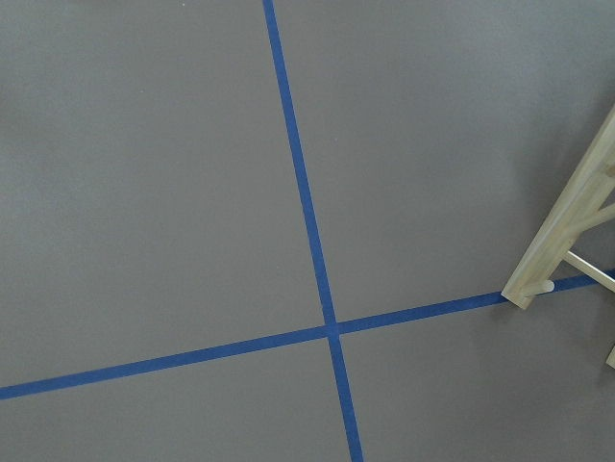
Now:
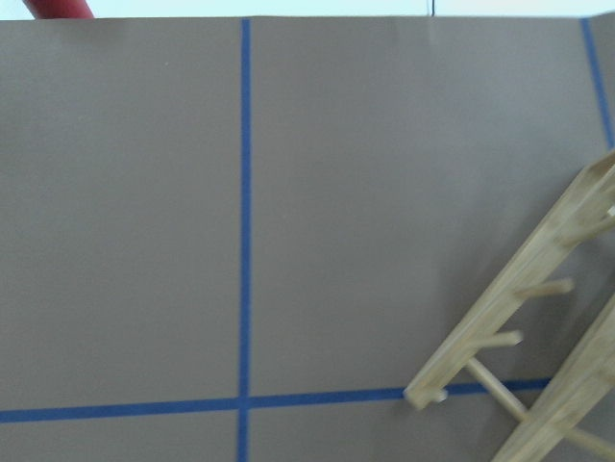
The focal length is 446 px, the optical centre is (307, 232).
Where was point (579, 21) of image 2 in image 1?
out of view
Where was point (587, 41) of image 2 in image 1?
out of view
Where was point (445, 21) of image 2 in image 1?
out of view
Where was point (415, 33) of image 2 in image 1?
out of view
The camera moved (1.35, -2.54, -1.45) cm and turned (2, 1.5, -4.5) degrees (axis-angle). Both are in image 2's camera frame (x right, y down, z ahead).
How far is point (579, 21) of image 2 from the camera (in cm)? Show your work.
In image 1: out of view, so can't triangulate
Depth by eye: about 48.5 cm
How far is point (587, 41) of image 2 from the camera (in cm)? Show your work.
In image 1: out of view, so can't triangulate
Depth by eye: about 47.9 cm
